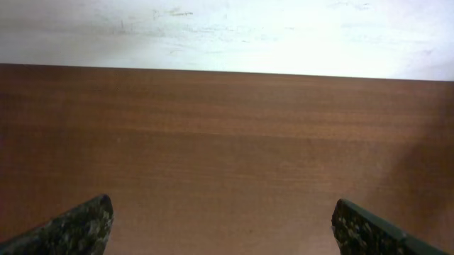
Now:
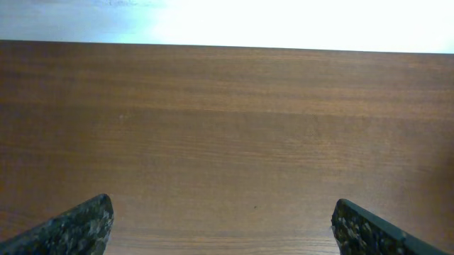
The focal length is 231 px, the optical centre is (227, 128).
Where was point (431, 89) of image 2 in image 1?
[419, 114]
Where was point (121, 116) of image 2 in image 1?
[119, 139]
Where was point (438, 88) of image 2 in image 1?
[425, 113]
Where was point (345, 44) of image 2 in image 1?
[336, 71]
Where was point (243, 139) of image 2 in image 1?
[239, 163]
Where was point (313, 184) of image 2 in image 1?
[308, 208]
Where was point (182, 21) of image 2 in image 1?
[180, 49]
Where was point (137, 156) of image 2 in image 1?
[133, 179]
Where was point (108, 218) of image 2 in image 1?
on the gripper
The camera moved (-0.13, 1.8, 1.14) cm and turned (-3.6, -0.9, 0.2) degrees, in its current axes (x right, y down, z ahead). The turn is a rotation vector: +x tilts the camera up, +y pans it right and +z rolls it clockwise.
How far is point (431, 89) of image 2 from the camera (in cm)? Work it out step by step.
In image 1: (419, 114)
Lens distortion: small
Without the rotation = (419, 114) rotated by (3.6, 0.9, -0.2) degrees = (426, 98)
Disparity in y = 98 - 89 = 9 px, too small to triangulate
Depth ≈ 47.5 cm
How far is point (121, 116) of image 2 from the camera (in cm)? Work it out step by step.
In image 1: (119, 139)
Lens distortion: small
Without the rotation = (119, 139) rotated by (3.6, 0.9, -0.2) degrees = (124, 125)
Disparity in y = 125 - 116 = 9 px, too small to triangulate
Depth ≈ 47.9 cm
